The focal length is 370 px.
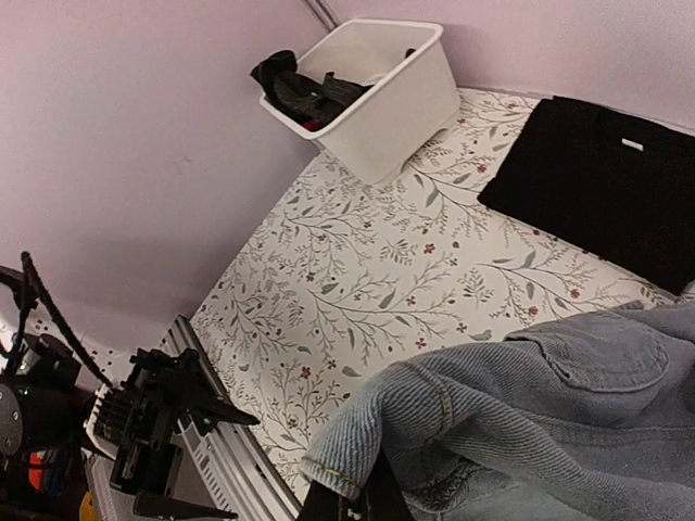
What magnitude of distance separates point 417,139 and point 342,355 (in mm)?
360

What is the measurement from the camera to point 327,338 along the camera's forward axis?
52.8cm

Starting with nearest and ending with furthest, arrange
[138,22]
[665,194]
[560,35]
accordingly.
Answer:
[665,194], [560,35], [138,22]

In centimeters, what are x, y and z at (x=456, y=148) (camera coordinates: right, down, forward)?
(17.5, -18.1, 57.0)

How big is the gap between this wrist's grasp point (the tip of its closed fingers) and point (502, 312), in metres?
0.357

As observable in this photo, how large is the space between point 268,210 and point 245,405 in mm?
444

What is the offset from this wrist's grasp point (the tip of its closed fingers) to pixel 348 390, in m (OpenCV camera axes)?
(-0.003, 0.120, 0.371)

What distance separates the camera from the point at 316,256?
0.626 m

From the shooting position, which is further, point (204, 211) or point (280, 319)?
point (204, 211)

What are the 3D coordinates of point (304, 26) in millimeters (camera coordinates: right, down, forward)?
(-99, -515, 708)

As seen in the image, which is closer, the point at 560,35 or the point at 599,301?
the point at 599,301

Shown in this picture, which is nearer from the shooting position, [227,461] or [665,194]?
[665,194]

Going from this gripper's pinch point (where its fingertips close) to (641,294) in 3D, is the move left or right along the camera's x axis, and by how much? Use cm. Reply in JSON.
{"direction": "right", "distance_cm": 31.5}

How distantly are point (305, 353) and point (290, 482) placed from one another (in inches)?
7.56

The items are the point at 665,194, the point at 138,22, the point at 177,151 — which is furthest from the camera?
the point at 177,151

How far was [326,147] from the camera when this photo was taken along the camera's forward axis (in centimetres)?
52.3

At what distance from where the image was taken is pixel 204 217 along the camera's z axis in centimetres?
74.6

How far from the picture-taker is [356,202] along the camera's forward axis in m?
0.638

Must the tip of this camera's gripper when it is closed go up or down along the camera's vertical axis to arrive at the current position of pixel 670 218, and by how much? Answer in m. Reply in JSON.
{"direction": "up", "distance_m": 0.097}

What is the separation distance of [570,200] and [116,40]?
2.522 ft

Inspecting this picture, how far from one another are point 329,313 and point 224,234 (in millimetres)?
367

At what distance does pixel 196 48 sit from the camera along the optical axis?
59.3 cm

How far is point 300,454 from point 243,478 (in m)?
0.116

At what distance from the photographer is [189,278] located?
772 millimetres

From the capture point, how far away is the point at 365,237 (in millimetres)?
585

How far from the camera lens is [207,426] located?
55.6 centimetres

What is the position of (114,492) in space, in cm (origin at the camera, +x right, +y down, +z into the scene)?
(-55.1, 54.8, 62.7)
